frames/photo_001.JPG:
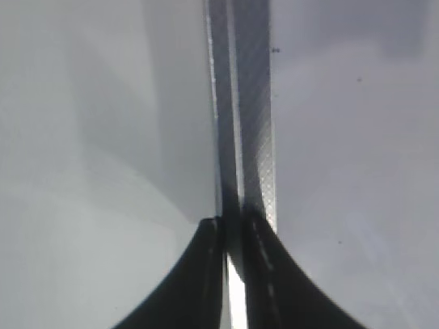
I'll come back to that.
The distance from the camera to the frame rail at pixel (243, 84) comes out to 12.4 cm.
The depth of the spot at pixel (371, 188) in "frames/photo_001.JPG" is 14.7 cm.
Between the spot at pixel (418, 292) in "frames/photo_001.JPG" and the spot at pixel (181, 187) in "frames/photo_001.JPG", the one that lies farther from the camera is the spot at pixel (418, 292) in "frames/photo_001.JPG".
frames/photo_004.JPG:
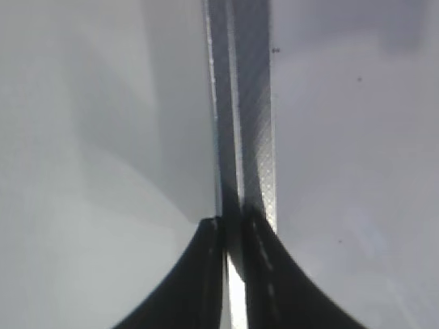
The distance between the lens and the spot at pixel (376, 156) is 14.8 cm.
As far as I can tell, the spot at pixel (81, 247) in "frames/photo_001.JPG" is 15.4 cm from the camera.
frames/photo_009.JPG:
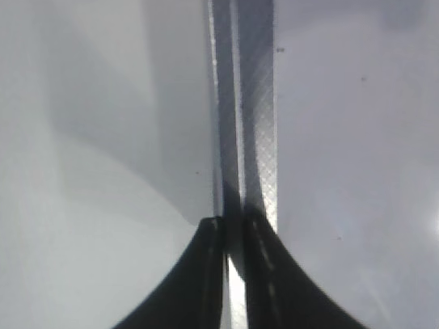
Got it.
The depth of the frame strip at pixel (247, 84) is 12.5 cm.
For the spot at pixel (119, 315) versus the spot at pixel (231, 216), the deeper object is the spot at pixel (119, 315).
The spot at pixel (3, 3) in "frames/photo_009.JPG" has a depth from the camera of 10.9 cm.
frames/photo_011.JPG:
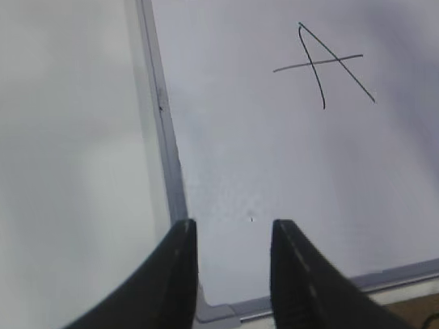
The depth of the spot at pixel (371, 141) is 45.3 cm.
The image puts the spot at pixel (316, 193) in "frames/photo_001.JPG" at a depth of 14.5 cm.
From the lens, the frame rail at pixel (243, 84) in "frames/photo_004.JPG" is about 12.0 cm away.
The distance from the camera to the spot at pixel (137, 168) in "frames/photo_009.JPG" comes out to 13.6 cm.
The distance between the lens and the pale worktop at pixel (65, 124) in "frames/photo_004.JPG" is 13.4 cm.
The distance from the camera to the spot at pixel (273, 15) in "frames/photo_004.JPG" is 12.2 cm.
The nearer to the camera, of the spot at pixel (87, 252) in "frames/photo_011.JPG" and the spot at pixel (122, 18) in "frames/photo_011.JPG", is the spot at pixel (87, 252) in "frames/photo_011.JPG".
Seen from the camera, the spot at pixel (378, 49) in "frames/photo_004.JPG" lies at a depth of 13.2 cm.
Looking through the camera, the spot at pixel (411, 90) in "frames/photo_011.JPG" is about 47.8 cm away.
